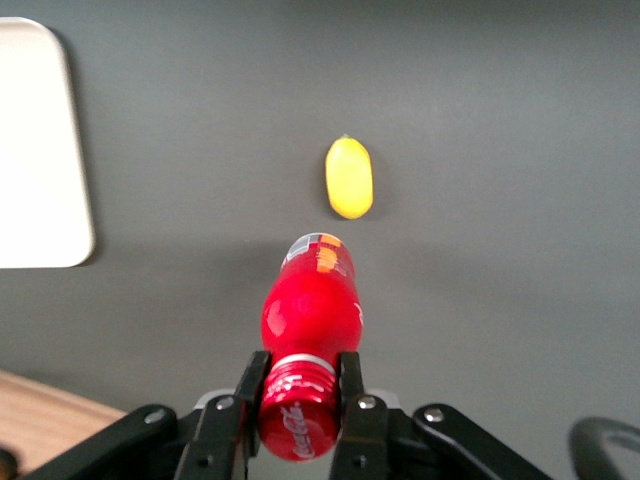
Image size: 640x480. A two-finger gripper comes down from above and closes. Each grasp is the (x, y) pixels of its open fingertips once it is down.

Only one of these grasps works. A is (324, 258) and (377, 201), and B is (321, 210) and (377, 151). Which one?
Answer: B

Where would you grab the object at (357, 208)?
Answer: [[316, 181], [378, 176]]

